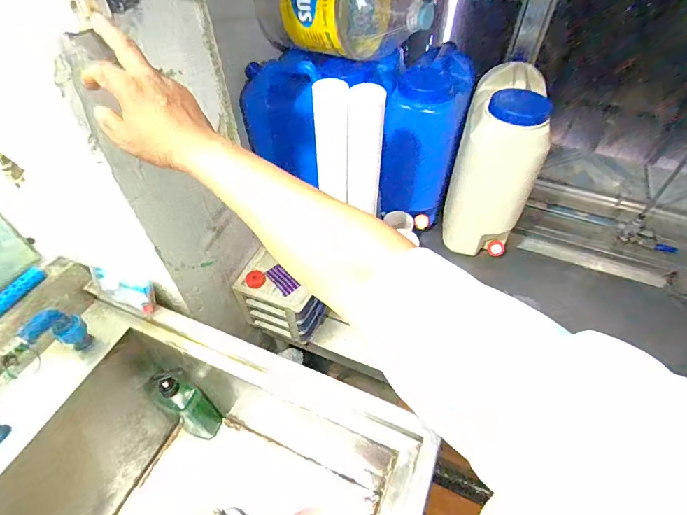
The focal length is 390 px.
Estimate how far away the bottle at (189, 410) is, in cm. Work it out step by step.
Edge pixels: (161, 377), (216, 434)
True size ≈ 17.5 cm
Size in pixels = sqrt((216 - 161)^2 + (434 - 377)^2) = 79 px
Depth = focal length * true size / size in pixels = 390 * 17.5 / 79 = 86.4 cm
